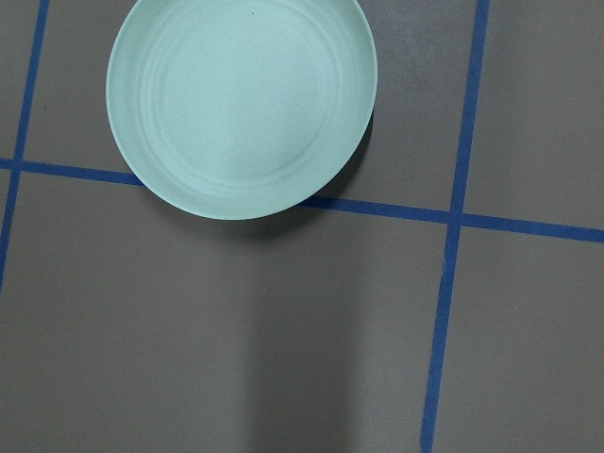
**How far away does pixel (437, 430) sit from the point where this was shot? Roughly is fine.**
About 347 millimeters

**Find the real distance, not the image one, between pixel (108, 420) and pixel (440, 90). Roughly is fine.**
About 408 millimeters

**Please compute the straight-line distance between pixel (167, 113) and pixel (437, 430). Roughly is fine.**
About 350 millimeters

